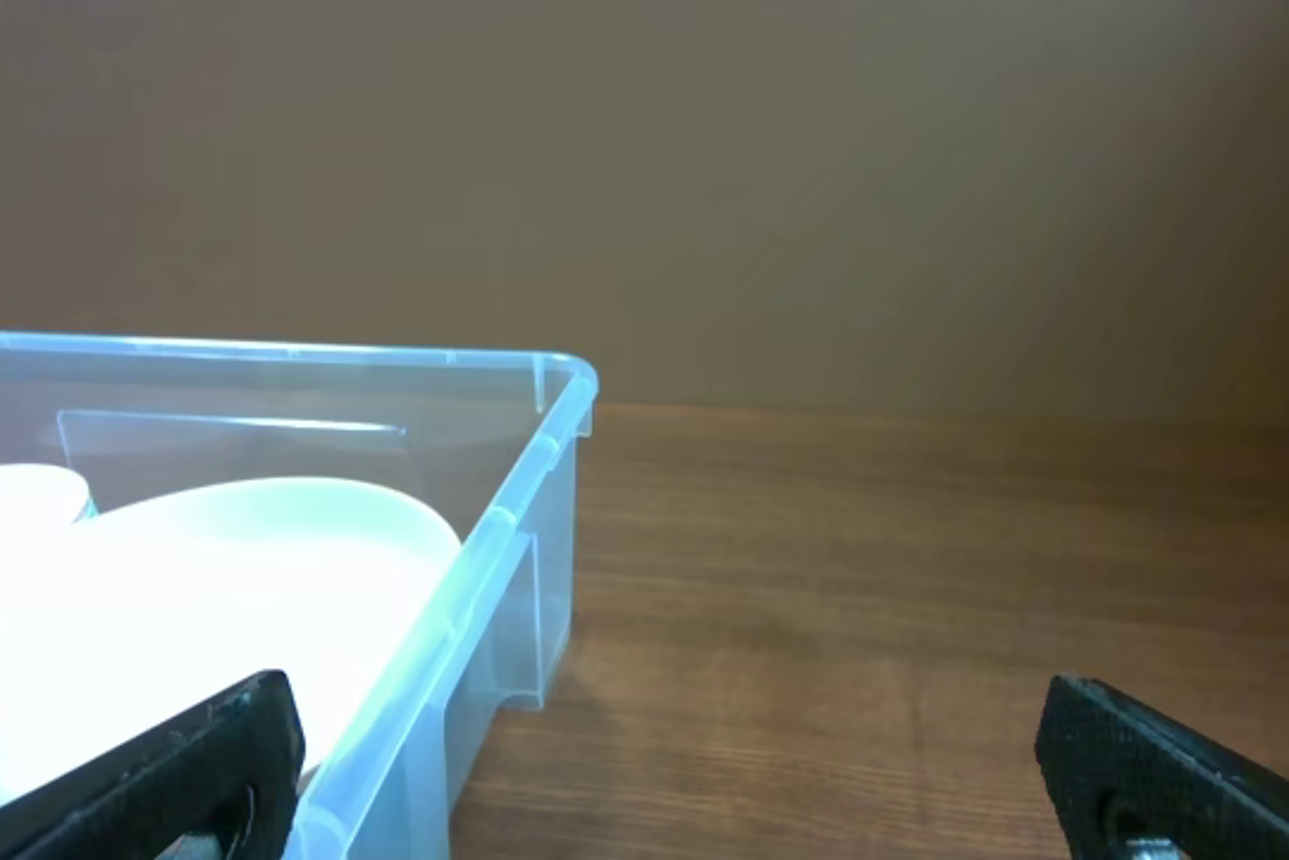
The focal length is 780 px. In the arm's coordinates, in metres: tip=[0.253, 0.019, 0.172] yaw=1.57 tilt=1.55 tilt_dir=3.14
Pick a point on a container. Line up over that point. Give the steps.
Container: at (168, 416)
Spot straight below the gripper: below the image
Error right in the image: about -0.262 m
Error up in the image: about 0.277 m
Image right, in the arm's axes = (cos(yaw), sin(yaw)) = (cos(1.57), sin(1.57)) = (0.001, 1.000)
Image up, in the arm's axes = (-sin(yaw), cos(yaw)) = (-1.000, 0.001)
Move = error right * image right + error up * image up = -0.262 * (0.001, 1.000) + 0.277 * (-1.000, 0.001) = (-0.277, -0.262) m
Goal = tip + move = (0.253, 0.019) + (-0.277, -0.262) = (-0.024, -0.243) m
Distance to move = sqrt((-0.277)^2 + (-0.262)^2) = 0.381 m
Lined up already (within 0.02 m)? 0.381 >= 0.02, so no
